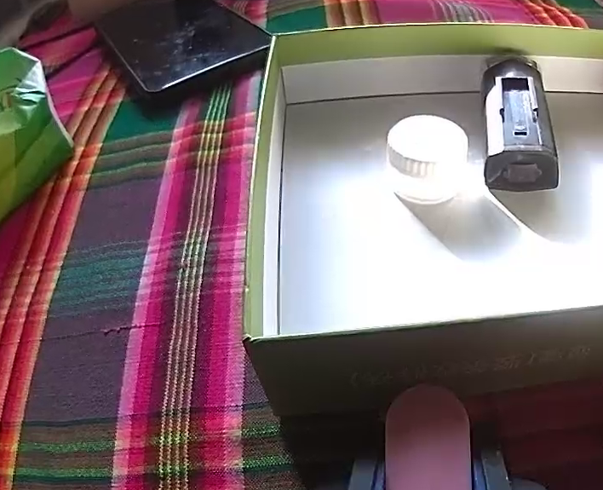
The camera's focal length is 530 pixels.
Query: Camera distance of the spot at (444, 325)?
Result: 0.103 metres
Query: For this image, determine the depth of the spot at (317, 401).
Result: 0.125 metres
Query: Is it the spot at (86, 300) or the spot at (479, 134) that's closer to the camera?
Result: The spot at (86, 300)
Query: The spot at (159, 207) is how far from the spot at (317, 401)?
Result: 0.107 metres
